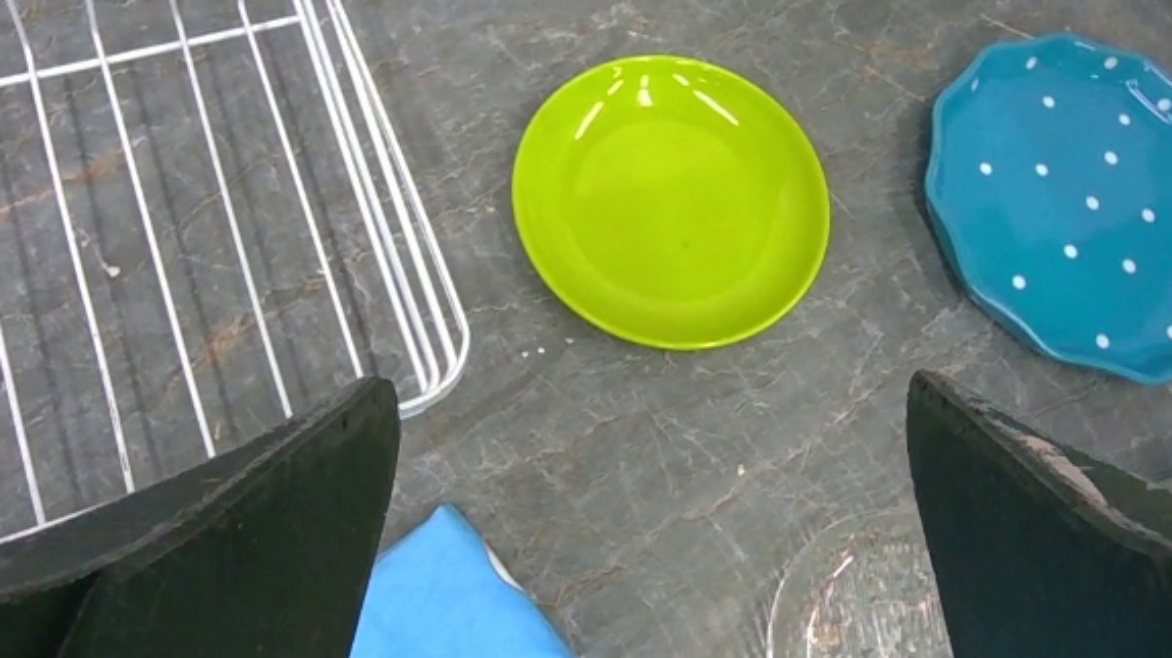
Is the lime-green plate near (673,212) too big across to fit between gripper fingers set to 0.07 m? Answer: yes
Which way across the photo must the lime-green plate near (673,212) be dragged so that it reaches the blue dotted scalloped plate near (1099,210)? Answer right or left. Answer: right
